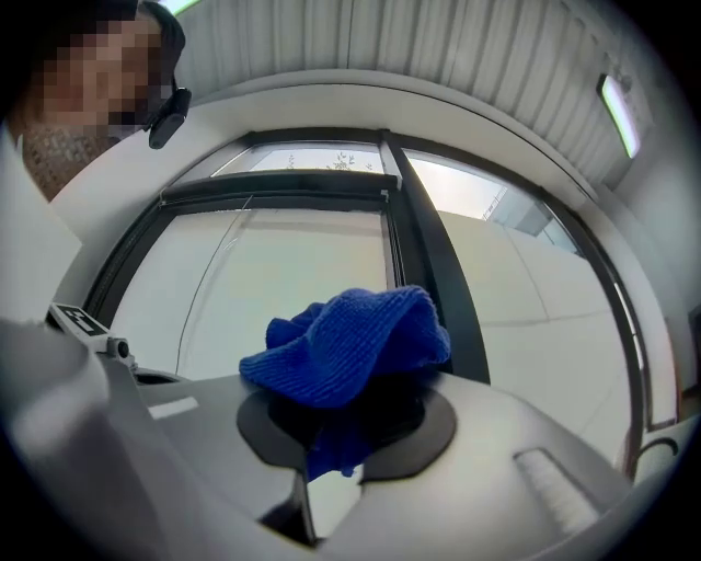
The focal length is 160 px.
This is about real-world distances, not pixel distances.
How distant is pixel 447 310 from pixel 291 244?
352 mm

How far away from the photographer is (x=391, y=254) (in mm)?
314

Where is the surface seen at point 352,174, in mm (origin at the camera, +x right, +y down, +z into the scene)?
(3, -257, 383)

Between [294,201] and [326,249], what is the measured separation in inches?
7.20

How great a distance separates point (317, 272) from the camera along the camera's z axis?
346 millimetres

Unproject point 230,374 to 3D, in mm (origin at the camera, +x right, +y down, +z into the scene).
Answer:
(-205, 168, 219)

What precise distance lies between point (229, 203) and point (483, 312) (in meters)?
0.735

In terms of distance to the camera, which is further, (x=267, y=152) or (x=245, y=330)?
(x=267, y=152)

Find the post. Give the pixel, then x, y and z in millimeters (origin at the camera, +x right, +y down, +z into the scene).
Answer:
(433, 262), at (133, -21, 251)

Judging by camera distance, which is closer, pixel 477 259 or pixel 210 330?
pixel 210 330

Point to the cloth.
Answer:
(351, 342)

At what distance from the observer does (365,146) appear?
0.988 meters

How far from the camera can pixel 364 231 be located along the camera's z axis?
0.424 meters

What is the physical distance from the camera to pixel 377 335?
64 millimetres

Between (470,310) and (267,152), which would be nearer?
(470,310)

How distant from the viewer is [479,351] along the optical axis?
175 millimetres

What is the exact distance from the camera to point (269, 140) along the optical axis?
0.929 metres

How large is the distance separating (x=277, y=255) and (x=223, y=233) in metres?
0.210

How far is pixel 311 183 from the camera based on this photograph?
0.388 m
